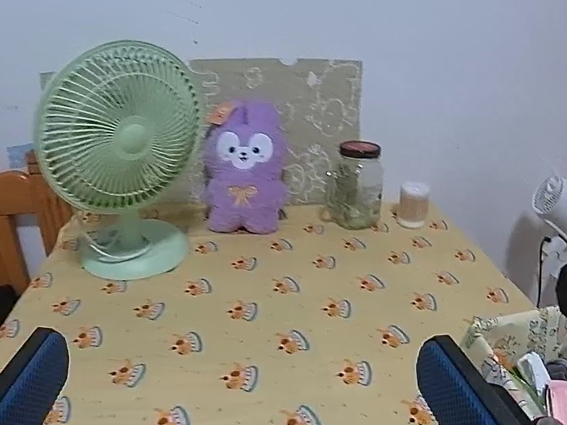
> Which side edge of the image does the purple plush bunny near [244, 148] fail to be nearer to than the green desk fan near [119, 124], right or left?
Left.
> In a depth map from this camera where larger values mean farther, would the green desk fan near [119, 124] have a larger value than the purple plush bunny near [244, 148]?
No.
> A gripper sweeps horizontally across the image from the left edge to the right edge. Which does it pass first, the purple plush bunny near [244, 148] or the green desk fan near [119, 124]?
The green desk fan.
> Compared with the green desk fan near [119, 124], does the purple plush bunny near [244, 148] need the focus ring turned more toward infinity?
Yes.
